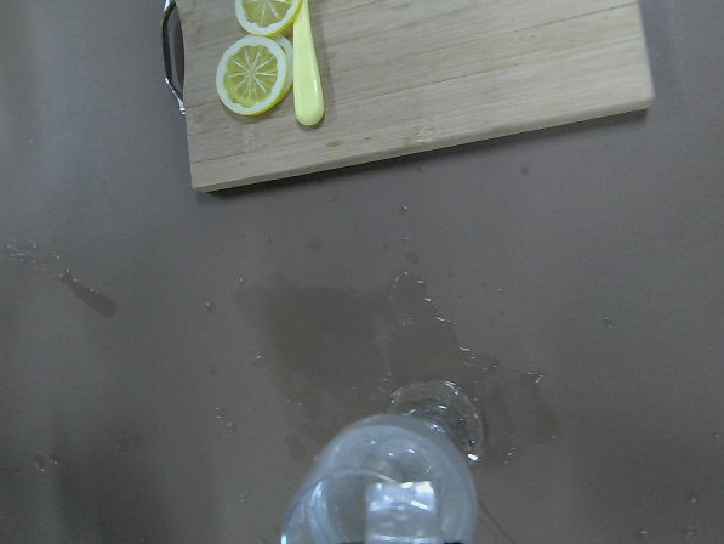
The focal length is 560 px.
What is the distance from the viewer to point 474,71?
38.0cm

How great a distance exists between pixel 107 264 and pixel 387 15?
11.97 inches

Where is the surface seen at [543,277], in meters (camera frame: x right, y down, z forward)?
(0.122, 0.004, 0.378)

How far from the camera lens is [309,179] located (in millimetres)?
427

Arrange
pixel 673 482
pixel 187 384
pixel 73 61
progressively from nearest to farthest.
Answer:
pixel 673 482, pixel 187 384, pixel 73 61

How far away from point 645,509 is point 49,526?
47.5 centimetres

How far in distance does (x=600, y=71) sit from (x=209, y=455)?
15.58 inches

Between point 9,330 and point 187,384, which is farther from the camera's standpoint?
point 9,330

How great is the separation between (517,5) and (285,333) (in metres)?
0.282

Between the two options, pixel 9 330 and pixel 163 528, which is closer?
pixel 163 528

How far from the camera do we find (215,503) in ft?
1.444

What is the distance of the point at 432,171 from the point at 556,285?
4.56 inches

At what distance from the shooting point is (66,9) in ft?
1.629

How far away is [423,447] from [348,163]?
233mm

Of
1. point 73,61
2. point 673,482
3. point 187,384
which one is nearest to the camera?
point 673,482

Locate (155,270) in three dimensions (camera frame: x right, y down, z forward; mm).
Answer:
(-171, -2, 462)

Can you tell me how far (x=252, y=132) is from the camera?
0.423 metres

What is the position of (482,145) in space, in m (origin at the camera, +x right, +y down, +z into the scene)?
(0.084, -0.089, 0.393)

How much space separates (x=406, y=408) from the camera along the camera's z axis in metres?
0.400

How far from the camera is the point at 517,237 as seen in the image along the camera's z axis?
1.259 ft

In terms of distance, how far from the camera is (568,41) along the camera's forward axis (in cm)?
36.4

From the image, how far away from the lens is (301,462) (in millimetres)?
422
